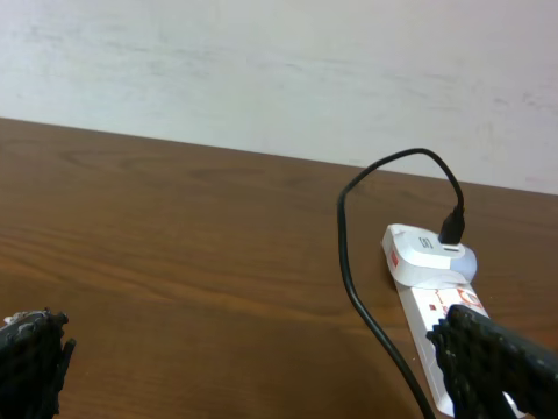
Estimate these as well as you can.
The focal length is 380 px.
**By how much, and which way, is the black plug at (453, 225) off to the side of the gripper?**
18.5 cm right.

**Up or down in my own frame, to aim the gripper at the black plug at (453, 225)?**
Down.

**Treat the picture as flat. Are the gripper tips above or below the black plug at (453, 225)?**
Below.

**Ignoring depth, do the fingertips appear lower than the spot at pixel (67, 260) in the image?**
Yes.

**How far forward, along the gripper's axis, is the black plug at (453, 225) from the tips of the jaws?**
22.6 cm.

